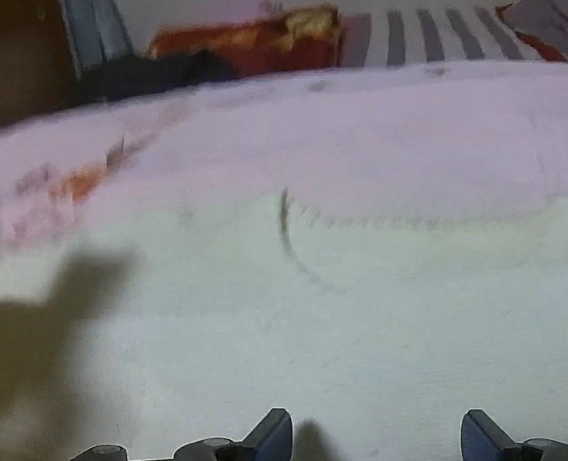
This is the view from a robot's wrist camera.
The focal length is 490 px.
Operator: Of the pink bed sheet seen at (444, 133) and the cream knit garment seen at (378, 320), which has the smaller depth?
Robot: The cream knit garment, I think.
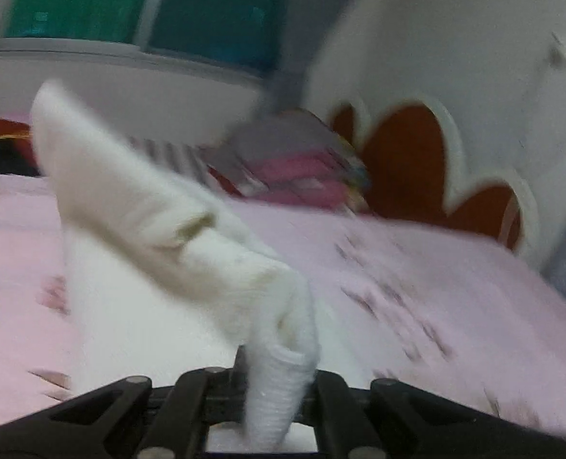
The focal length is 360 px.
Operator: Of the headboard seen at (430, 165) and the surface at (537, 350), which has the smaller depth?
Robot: The surface at (537, 350), I think.
